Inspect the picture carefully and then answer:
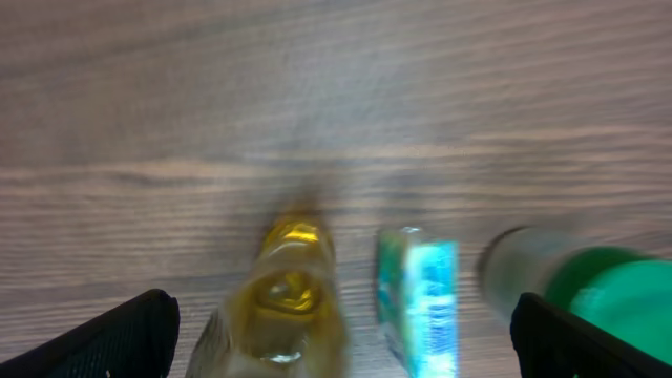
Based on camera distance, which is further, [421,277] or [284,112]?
[284,112]

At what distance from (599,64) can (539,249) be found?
0.439 ft

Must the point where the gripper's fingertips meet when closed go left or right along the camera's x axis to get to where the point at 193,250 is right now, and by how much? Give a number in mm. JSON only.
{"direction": "left", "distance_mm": 87}

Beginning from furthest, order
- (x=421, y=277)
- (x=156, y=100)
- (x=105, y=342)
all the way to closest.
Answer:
(x=156, y=100)
(x=421, y=277)
(x=105, y=342)

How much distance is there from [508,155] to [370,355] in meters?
0.16

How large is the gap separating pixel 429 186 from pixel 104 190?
20.0 centimetres

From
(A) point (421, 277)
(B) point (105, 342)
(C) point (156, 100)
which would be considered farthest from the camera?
(C) point (156, 100)

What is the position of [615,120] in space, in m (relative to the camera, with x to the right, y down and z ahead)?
(0.182, -0.045, 0.220)

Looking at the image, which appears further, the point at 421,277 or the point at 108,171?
the point at 108,171

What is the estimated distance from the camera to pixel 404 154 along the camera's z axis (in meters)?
0.21

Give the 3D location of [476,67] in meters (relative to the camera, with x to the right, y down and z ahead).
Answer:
(0.088, -0.077, 0.214)

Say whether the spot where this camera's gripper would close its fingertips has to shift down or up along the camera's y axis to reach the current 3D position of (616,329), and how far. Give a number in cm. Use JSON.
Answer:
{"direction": "down", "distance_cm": 2.4}

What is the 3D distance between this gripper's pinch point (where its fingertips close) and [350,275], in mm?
123

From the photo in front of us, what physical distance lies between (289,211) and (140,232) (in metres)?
0.09

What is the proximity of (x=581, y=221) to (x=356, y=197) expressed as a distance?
0.15 metres

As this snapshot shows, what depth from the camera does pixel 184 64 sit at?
204 mm

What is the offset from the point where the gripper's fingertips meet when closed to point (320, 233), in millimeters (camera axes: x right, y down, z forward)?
(-9, -7, 112)

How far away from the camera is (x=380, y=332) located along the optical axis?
0.716 feet

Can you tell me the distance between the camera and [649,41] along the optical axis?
219 mm

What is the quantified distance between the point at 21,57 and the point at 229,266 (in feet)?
0.57

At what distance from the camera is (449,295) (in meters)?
0.16

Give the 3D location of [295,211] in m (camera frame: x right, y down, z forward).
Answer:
(-0.026, 0.014, 0.212)

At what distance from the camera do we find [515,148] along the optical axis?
0.22 metres

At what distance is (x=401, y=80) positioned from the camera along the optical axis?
0.21 metres

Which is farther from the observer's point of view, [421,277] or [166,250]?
[166,250]

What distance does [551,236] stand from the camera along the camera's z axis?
19.2cm

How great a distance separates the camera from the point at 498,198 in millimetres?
219
